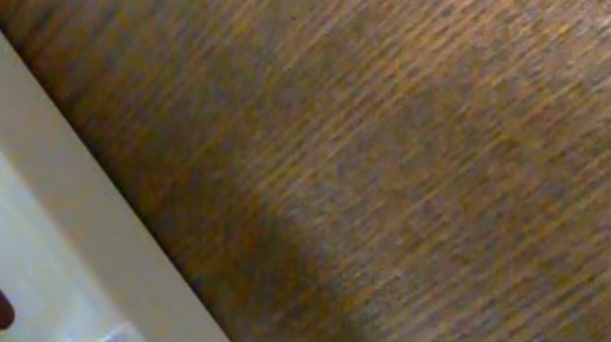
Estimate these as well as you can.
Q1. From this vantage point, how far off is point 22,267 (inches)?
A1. 4.2 in

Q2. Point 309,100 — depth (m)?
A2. 0.111 m

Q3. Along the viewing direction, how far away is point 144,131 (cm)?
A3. 12.3 cm

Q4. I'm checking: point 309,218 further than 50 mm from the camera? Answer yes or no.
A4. Yes

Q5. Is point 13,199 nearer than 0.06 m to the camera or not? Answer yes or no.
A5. No

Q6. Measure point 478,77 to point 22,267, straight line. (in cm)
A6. 7.4 cm

